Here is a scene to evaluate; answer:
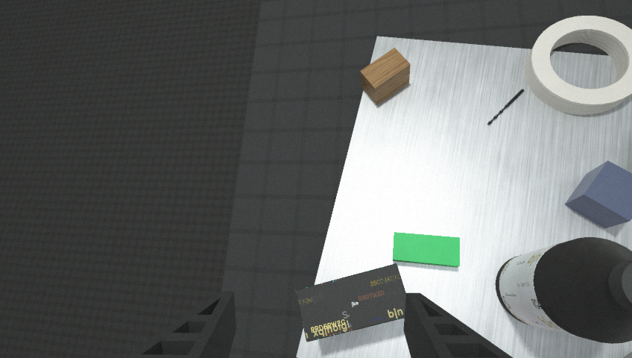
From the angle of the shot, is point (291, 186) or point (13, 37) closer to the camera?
point (291, 186)

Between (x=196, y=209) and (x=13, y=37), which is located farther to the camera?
(x=13, y=37)

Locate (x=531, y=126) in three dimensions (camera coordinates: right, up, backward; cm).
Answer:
(24.5, 6.0, -41.1)

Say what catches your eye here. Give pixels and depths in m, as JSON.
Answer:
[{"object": "block", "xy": [426, 249], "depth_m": 0.376}, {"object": "box", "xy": [352, 303], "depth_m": 0.321}, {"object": "bottle", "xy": [572, 289], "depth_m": 0.232}]

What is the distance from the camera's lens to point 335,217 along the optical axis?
0.427 meters

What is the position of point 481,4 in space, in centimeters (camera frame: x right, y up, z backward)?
(21.6, 22.6, -47.0)

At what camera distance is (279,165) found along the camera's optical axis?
1.514ft

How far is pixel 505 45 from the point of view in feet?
1.465

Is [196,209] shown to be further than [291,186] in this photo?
Yes

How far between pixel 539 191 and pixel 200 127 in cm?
126.4

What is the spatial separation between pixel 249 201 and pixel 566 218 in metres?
0.354

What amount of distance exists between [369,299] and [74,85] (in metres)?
1.814

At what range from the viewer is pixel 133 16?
5.514ft

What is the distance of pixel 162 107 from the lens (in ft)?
4.887

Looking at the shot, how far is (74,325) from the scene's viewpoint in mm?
1285

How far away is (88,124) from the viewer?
5.070 ft

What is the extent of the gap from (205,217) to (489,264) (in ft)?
3.586

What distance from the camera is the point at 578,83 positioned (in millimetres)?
414
